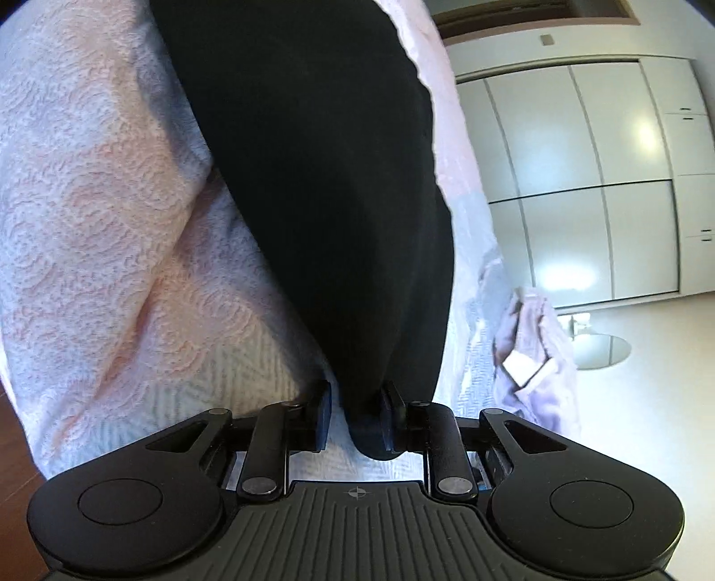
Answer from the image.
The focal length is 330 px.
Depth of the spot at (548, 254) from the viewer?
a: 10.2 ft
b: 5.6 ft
b

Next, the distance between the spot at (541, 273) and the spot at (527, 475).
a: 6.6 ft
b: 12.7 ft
a

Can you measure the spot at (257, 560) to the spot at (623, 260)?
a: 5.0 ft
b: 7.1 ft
b

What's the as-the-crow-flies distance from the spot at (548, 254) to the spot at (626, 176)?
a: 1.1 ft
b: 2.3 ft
b

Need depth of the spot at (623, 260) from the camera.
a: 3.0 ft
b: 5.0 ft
b

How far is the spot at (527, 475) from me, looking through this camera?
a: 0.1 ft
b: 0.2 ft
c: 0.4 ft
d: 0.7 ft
b

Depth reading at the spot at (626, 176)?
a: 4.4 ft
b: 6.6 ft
a

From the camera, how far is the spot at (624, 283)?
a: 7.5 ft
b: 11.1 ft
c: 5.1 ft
c

